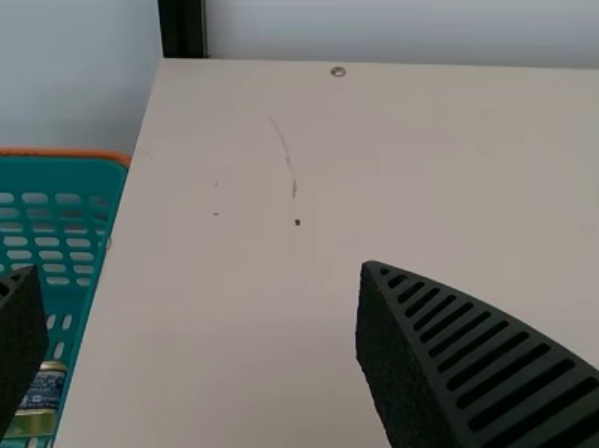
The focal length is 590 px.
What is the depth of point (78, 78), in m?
0.64
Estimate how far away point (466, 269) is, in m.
0.38
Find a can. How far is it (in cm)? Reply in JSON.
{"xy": [39, 405], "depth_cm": 50.6}
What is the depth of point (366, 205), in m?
0.42
